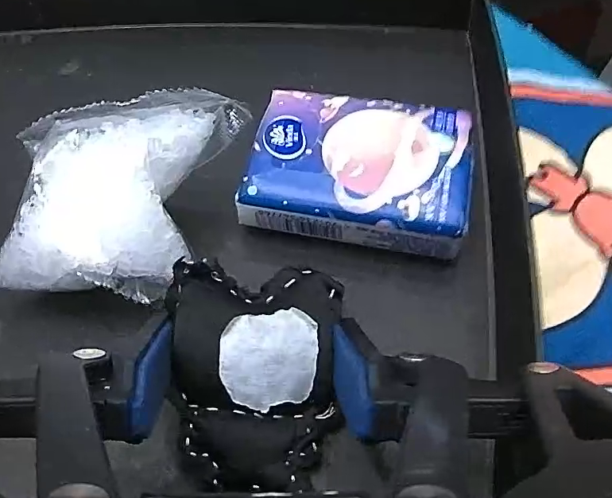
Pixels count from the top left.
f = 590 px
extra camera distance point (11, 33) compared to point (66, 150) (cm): 10
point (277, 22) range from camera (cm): 25
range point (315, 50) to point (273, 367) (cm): 16
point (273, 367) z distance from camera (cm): 13
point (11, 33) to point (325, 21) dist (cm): 16
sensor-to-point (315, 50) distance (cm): 24
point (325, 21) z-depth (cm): 25
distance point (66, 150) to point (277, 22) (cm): 13
